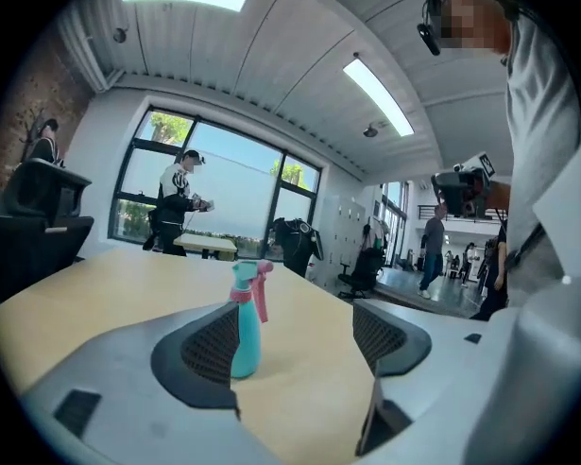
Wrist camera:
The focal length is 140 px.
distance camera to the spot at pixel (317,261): 2.73 m
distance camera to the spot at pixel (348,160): 2.99 m
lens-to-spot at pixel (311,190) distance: 3.12 m
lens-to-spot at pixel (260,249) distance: 2.73 m
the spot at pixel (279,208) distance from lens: 2.79 m
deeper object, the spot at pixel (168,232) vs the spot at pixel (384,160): the spot at pixel (384,160)
